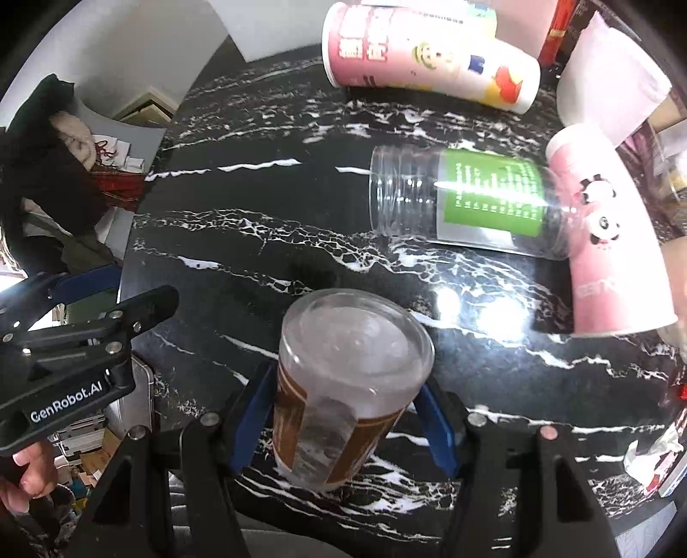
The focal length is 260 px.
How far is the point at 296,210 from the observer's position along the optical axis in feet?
0.652

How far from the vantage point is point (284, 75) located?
0.213 meters

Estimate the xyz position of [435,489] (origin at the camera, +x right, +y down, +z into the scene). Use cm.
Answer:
(7.5, 15.6, 16.1)

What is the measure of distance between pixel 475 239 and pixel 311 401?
12.2cm

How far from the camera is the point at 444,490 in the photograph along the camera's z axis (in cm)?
15.9

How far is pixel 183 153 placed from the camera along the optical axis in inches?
9.52

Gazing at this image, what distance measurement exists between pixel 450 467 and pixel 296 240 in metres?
0.178

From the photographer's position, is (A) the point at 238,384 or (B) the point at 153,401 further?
(B) the point at 153,401

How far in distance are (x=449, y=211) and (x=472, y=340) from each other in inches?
3.60

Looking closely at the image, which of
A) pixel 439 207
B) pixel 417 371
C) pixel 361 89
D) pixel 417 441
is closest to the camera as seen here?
pixel 417 371

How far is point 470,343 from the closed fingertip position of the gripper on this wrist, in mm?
94

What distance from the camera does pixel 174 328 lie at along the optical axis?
0.228 m

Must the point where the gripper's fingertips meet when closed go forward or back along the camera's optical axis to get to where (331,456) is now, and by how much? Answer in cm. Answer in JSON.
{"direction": "back", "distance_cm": 3.9}

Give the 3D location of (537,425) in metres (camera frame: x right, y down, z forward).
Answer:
(0.152, 0.100, 0.145)

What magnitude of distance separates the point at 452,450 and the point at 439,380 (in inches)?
4.26

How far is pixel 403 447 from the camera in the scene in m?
0.170

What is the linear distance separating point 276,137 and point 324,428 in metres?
0.237

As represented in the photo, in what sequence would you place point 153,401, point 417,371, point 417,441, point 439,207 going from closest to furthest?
point 417,371 < point 439,207 < point 417,441 < point 153,401

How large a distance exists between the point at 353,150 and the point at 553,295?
0.629 feet

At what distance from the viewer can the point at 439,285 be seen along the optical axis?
0.171 metres

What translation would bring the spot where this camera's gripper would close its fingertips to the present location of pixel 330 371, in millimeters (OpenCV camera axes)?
(-5, -13, -49)

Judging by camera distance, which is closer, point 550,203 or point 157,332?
point 550,203

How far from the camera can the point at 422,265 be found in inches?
6.85

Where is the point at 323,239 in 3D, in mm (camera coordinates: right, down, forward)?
(-13, -43, 192)

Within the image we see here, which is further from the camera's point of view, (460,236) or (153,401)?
(153,401)

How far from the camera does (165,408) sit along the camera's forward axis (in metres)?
0.230

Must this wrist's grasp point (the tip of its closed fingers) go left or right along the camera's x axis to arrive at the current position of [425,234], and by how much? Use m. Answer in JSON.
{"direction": "right", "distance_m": 0.046}
